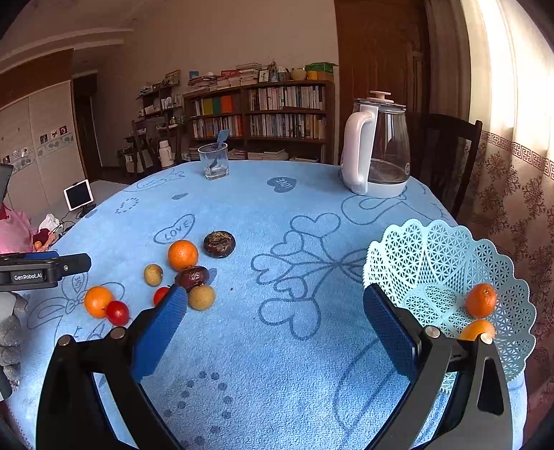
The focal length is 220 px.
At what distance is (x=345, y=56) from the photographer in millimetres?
1440

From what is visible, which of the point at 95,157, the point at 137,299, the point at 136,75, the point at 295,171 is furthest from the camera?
the point at 95,157

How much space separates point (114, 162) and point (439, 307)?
5.133 m

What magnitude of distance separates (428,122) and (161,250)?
1.408 m

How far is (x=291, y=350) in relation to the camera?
0.168 meters

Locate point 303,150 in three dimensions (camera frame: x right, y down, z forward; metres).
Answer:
(0.249, -0.696, 1.973)

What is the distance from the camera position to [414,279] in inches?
8.52

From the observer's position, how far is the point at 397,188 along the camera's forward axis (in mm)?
388

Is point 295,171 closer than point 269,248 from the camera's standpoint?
No

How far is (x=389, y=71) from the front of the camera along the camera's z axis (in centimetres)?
135.5

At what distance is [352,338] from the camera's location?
0.566 feet

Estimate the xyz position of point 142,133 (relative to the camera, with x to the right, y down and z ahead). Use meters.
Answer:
(-1.511, -1.033, 1.995)

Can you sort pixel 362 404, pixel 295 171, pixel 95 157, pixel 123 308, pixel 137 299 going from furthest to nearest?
pixel 95 157, pixel 295 171, pixel 137 299, pixel 123 308, pixel 362 404

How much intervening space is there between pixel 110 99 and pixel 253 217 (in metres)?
4.763

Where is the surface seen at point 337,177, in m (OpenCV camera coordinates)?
(0.139, -0.109, 0.489)

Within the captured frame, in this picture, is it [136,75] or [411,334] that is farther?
[136,75]

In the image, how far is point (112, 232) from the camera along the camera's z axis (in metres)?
0.325

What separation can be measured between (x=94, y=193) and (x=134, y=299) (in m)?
2.061

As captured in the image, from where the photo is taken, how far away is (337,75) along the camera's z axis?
156.5 centimetres

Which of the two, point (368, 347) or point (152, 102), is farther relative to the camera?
point (152, 102)

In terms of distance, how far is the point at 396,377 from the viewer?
0.131 meters

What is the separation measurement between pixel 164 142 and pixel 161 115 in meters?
1.109

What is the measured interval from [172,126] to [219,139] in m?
2.157
